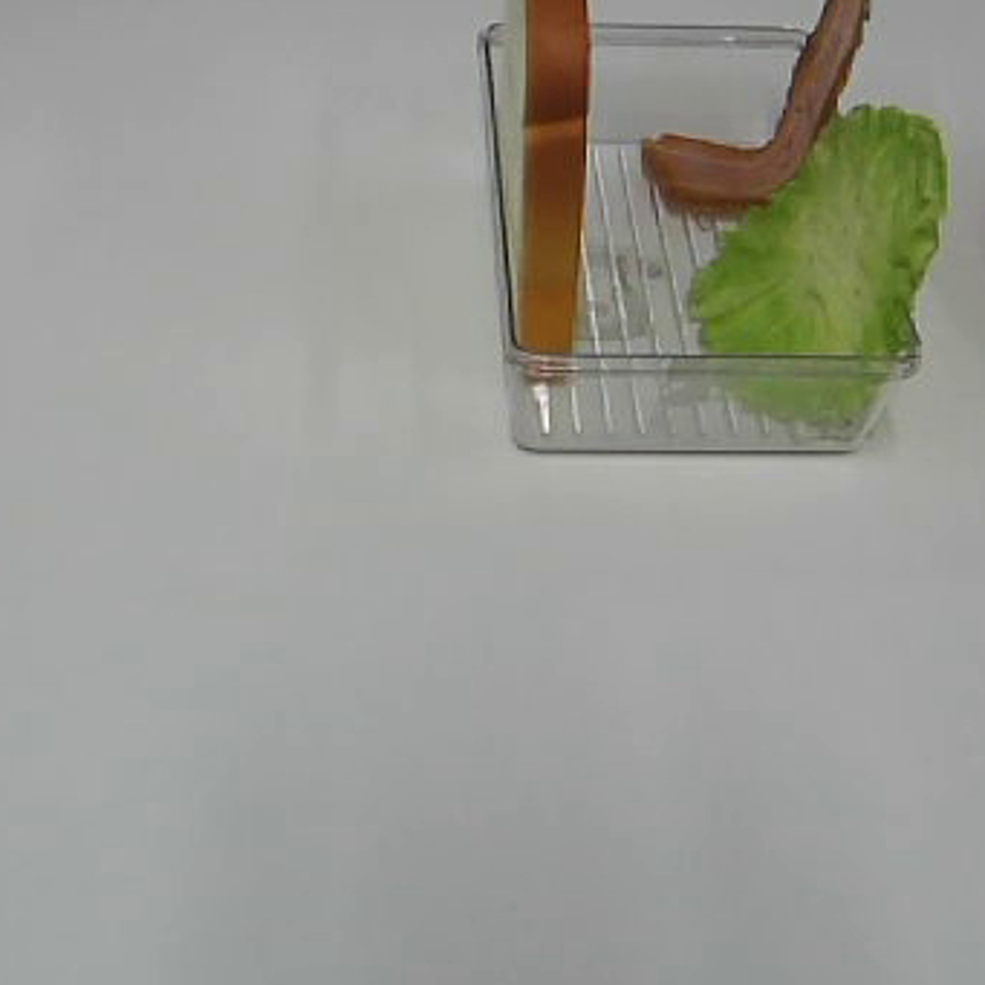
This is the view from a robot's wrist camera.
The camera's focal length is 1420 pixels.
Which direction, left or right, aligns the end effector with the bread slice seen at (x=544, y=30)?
Right.
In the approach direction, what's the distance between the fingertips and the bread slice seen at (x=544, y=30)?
Around 34.3 cm.
